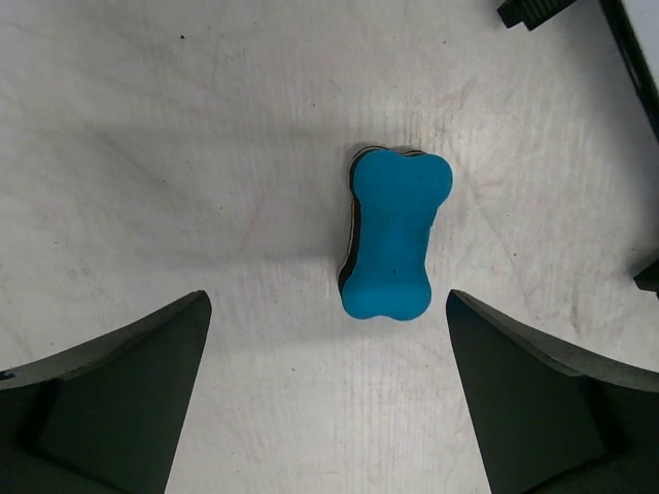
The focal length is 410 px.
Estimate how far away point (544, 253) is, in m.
0.19
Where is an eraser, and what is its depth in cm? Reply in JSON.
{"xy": [393, 235], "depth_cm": 16.2}
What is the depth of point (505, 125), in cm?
17.0
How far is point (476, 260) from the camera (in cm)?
19.1
